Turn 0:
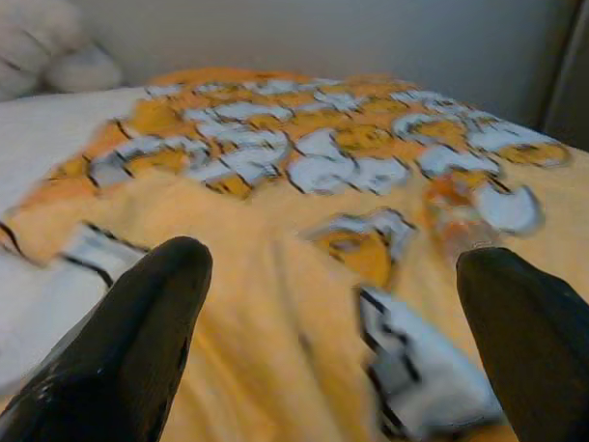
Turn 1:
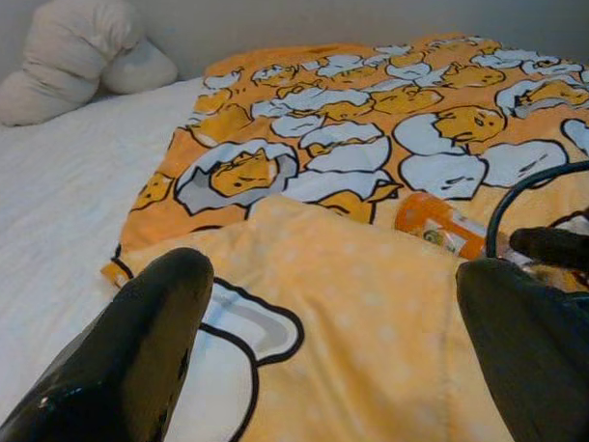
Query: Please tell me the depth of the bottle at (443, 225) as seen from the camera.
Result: ~38.2 cm
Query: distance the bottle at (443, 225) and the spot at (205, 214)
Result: ~27.9 cm
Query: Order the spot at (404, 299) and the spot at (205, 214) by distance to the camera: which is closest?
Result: The spot at (404, 299)
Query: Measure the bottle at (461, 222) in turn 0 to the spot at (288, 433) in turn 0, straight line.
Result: ~25.5 cm
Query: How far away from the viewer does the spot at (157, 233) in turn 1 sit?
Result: ~46.8 cm
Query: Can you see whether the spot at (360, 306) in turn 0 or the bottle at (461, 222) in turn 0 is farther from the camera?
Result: The bottle at (461, 222) in turn 0
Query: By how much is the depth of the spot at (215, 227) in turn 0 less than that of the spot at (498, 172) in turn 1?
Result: 11.3 cm
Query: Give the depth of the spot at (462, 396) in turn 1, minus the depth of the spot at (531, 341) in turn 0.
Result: 14.5 cm
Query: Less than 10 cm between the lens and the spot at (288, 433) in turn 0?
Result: No
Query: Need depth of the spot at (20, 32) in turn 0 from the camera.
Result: ~101.2 cm
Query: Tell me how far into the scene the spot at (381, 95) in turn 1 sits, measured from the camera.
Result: ~78.0 cm
